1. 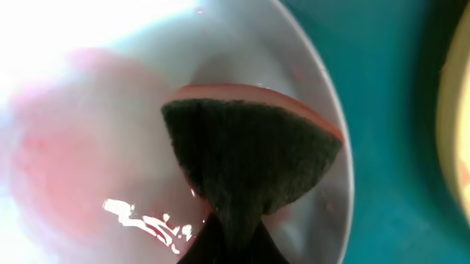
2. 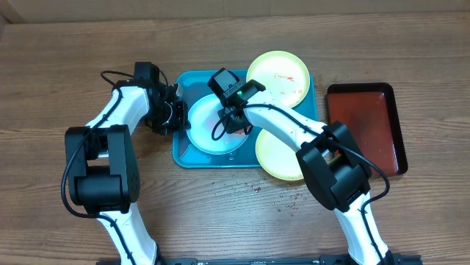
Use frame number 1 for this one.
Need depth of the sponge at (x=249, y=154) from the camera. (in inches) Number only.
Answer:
2.9
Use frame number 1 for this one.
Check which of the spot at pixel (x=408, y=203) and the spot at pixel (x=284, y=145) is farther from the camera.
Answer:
spot at pixel (x=408, y=203)
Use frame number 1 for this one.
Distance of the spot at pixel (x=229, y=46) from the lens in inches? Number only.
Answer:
3.5
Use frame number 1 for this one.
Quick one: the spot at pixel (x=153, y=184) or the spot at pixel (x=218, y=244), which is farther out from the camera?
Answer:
spot at pixel (x=153, y=184)
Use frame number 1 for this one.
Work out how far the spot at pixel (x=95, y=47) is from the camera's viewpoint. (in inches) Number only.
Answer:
3.5
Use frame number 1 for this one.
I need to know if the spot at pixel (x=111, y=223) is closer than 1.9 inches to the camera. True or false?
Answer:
False
